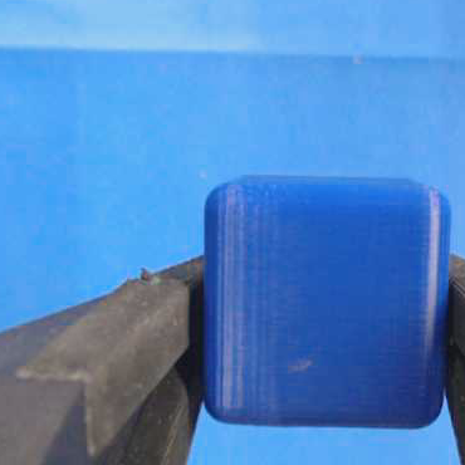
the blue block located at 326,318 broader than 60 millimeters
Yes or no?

No

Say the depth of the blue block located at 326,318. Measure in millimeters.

128 millimeters from the camera.

